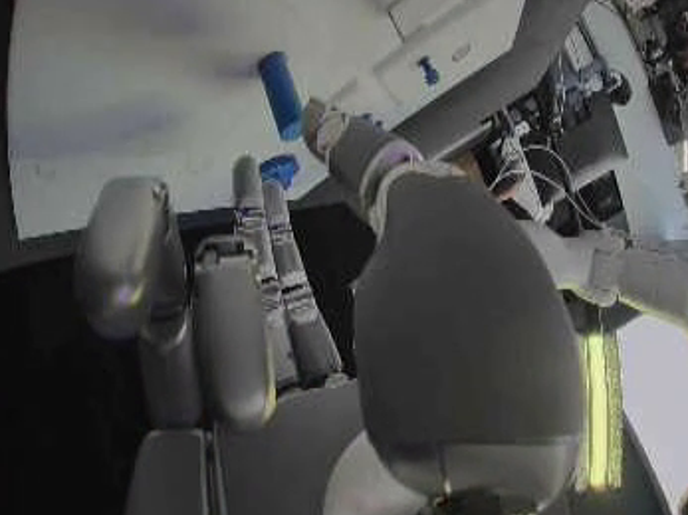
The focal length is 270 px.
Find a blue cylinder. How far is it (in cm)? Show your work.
Location: (276, 76)
Edge pixels: (270, 55), (294, 136)
Apparent size = √((294 − 270)² + (136 − 55)²) = 84 px
Actual size ≈ 4.3 cm
Distance = focal length × actual size ÷ apparent size = 270 × 4.3 ÷ 84 = 13.8 cm
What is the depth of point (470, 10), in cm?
18.0
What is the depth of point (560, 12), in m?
0.245
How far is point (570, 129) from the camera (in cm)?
119.6
